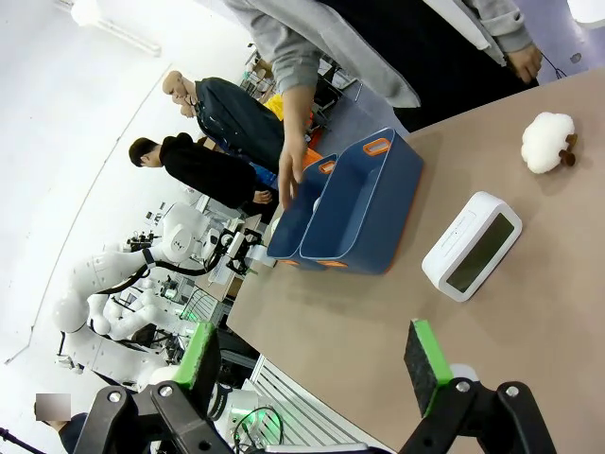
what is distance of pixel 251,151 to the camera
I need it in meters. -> 2.35
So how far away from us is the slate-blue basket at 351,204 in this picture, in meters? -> 0.77
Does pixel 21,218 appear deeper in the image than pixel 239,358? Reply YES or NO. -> YES
